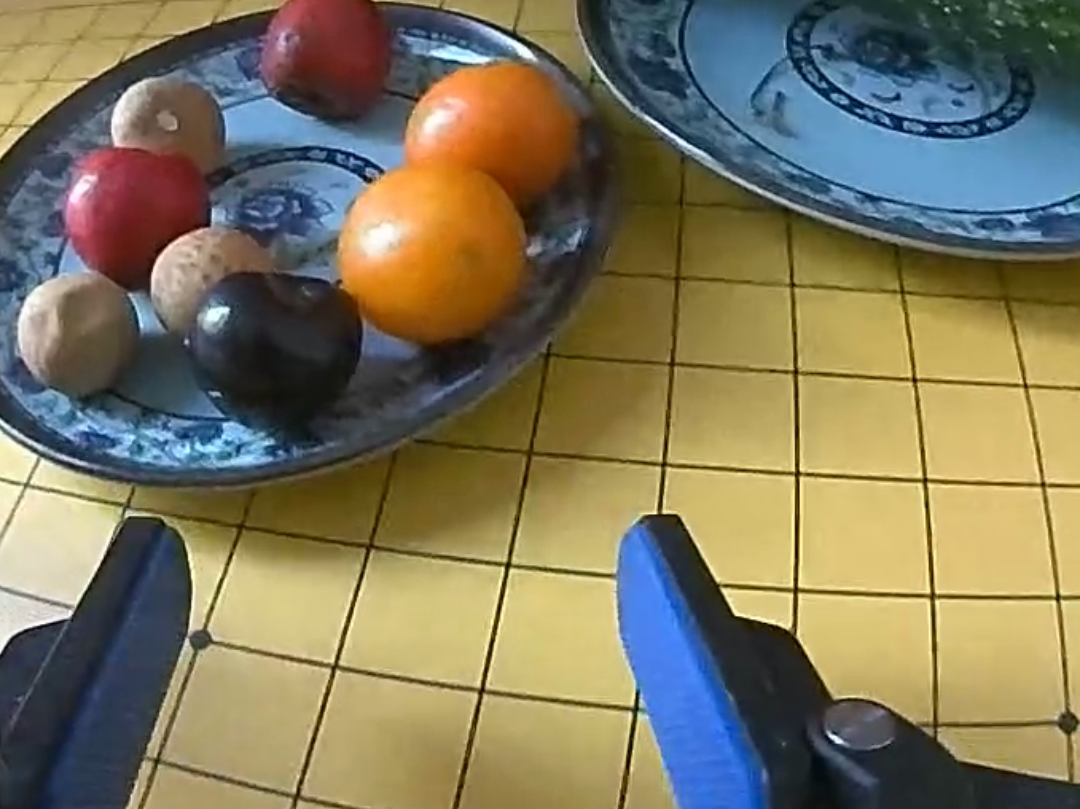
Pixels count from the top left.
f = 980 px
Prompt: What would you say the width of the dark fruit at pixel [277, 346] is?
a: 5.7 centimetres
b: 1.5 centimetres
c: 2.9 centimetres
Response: c

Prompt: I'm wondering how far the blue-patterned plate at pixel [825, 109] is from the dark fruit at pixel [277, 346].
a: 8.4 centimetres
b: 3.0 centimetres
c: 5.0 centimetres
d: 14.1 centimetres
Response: d

